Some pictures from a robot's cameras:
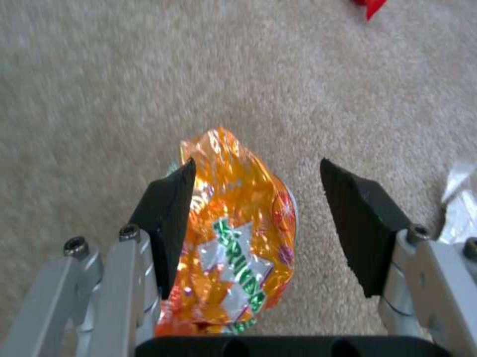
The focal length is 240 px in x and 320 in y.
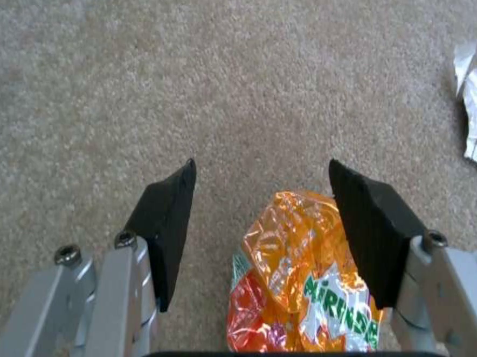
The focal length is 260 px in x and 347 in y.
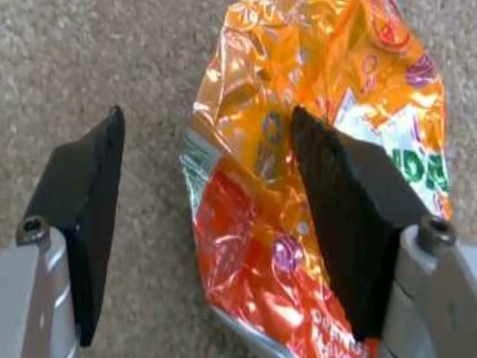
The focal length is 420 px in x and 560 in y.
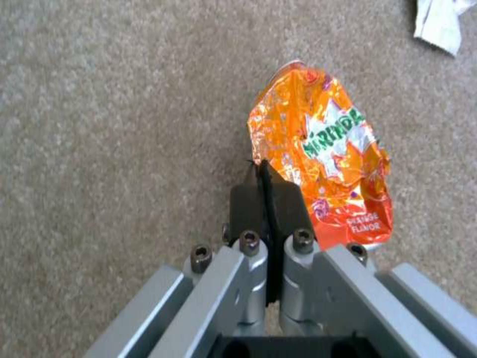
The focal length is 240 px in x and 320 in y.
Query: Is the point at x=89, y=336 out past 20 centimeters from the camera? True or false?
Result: False.
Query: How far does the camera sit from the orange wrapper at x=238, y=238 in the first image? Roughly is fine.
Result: The orange wrapper at x=238, y=238 in the first image is at a depth of 15 centimeters.
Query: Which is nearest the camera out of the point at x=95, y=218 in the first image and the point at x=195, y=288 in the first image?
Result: Between the point at x=195, y=288 in the first image and the point at x=95, y=218 in the first image, the nearer to the camera turns out to be the point at x=195, y=288 in the first image.
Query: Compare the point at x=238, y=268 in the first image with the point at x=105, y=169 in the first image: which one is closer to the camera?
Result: The point at x=238, y=268 in the first image and the point at x=105, y=169 in the first image differ in depth, and the closer of them is the point at x=238, y=268 in the first image.
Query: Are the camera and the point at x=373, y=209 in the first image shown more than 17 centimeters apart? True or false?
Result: False.
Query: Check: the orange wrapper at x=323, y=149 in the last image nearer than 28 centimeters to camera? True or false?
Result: True.
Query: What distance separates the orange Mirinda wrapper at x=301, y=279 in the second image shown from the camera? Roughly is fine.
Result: The estimated depth of the orange Mirinda wrapper at x=301, y=279 in the second image shown from the camera is 15 centimeters.
